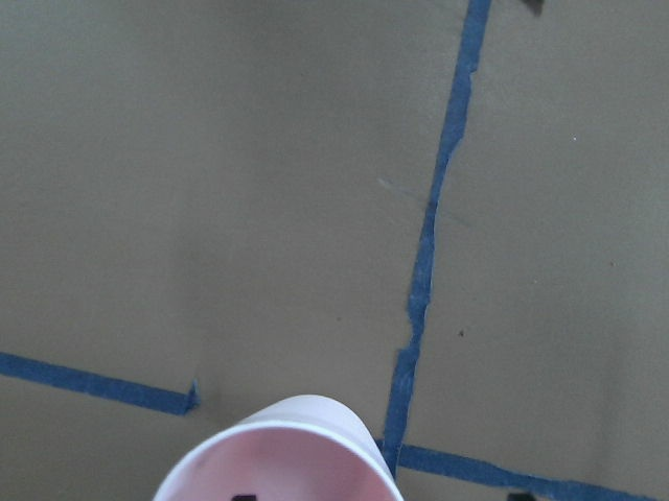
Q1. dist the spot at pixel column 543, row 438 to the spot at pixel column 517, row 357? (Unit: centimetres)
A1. 3.7

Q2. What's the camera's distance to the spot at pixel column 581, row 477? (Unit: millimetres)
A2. 210

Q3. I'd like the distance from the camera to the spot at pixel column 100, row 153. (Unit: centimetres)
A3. 23.3

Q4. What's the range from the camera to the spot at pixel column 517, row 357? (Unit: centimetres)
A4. 21.6

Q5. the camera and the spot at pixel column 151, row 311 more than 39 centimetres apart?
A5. No

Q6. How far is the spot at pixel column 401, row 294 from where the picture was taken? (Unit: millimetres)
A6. 221

